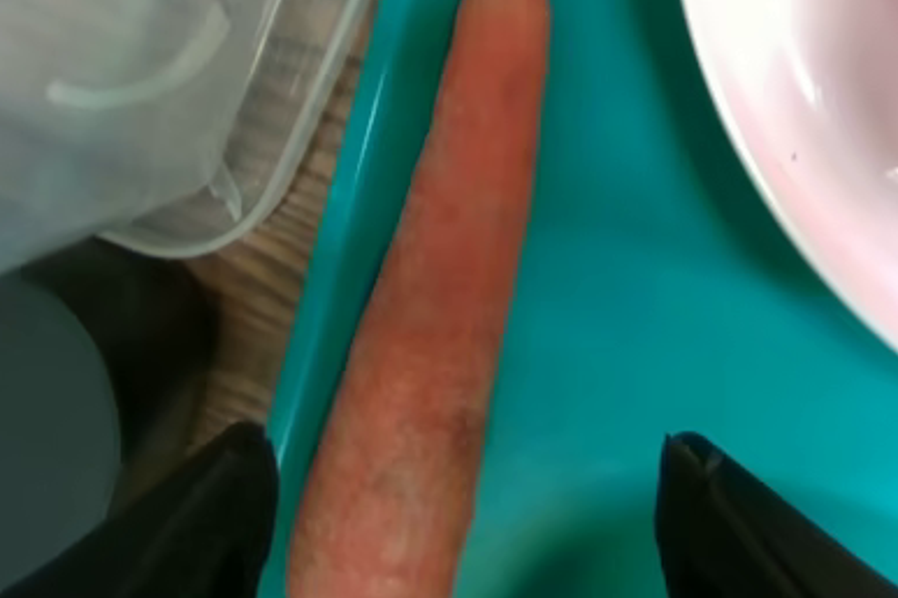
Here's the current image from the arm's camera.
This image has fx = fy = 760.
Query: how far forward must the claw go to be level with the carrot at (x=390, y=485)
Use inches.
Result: 0.5
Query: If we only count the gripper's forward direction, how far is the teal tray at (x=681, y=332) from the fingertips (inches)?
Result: 1.5
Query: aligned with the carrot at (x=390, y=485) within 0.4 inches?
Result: no
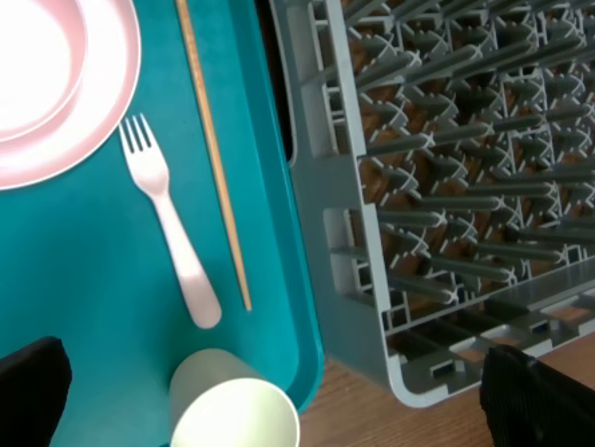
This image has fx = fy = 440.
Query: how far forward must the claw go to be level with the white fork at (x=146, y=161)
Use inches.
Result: 8.3
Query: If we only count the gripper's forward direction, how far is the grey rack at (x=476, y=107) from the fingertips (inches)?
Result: 12.5
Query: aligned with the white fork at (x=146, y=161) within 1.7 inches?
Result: no
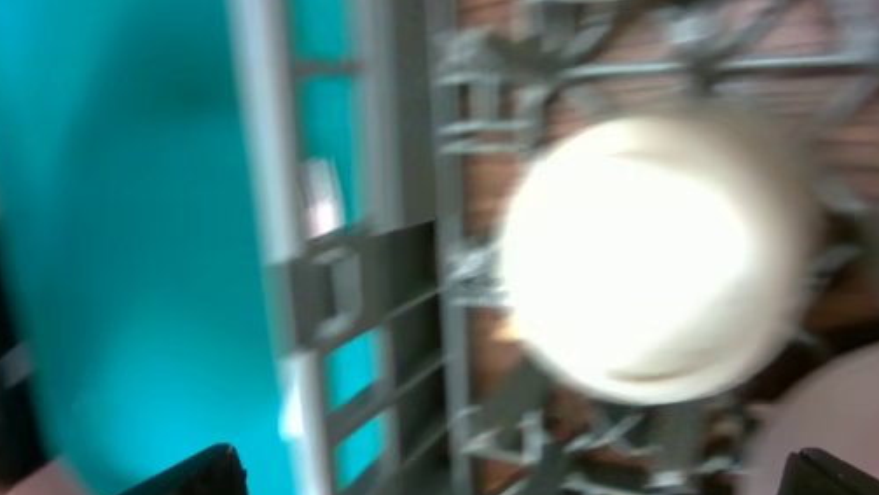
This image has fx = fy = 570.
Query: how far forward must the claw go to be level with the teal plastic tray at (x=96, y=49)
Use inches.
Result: 10.0
